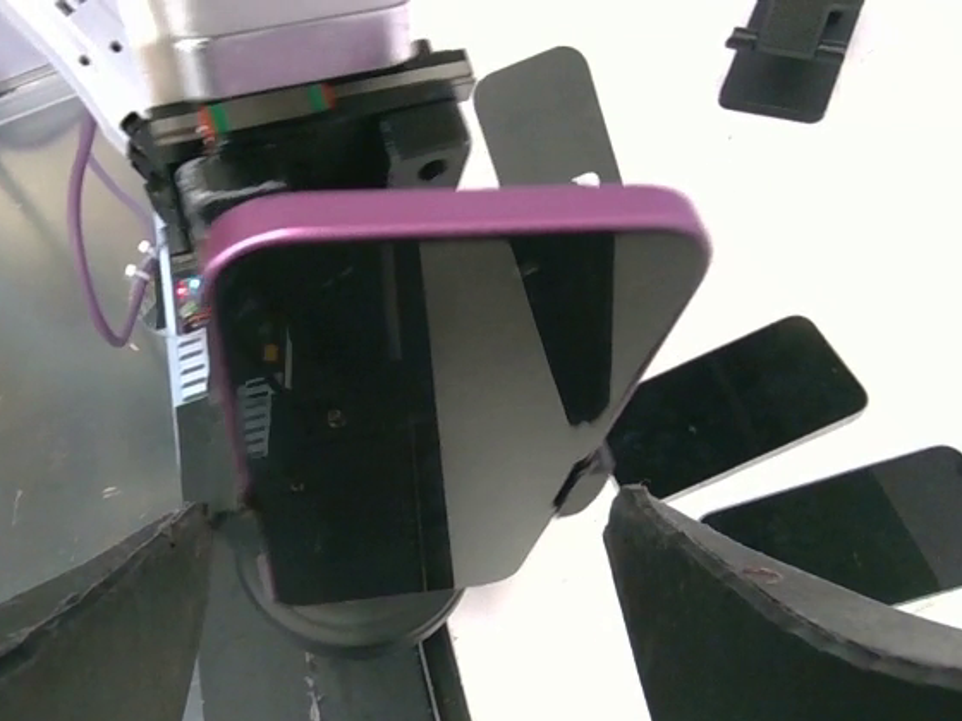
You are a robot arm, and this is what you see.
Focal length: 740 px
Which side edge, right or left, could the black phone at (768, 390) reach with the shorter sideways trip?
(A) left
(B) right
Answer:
B
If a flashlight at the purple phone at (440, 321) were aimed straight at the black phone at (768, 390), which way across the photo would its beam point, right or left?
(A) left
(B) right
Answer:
B
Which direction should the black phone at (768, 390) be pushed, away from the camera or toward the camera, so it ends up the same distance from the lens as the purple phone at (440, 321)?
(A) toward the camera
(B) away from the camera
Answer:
A
